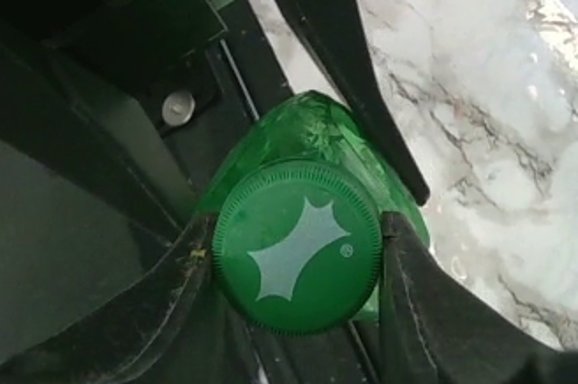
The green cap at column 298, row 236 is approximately 1.1 inches in width.
